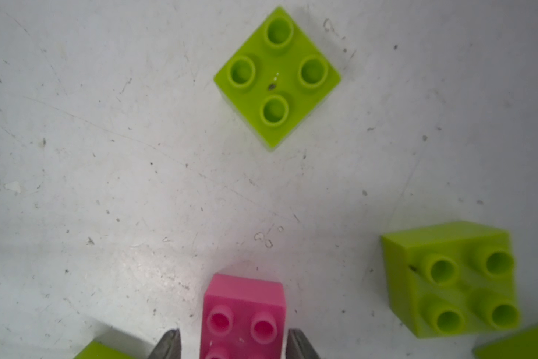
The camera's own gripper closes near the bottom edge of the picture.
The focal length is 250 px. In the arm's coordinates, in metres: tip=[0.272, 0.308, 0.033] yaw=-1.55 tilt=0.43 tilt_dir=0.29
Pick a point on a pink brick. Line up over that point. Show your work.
Pink brick: pixel (243, 315)
Going straight down, the gripper lands at: (237, 343)
Gap right in the picture ~ 0.003 m
Gap up in the picture ~ 0.013 m
Picture right, in the arm's axes = (cos(yaw), sin(yaw)) = (cos(-1.55), sin(-1.55)) = (0.021, -1.000)
Picture up, in the arm's axes = (-sin(yaw), cos(yaw)) = (1.000, 0.021)
Move = gap right * picture right + gap up * picture up = 0.003 * (0.021, -1.000) + 0.013 * (1.000, 0.021) = (0.013, -0.003) m
Goal = tip + move = (0.272, 0.308) + (0.013, -0.003) = (0.285, 0.305) m
Length of the move = sqrt(0.013**2 + (-0.003)**2) = 0.013 m
Lined up before the move (within 0.02 m)? 0.013 < 0.02, so yes
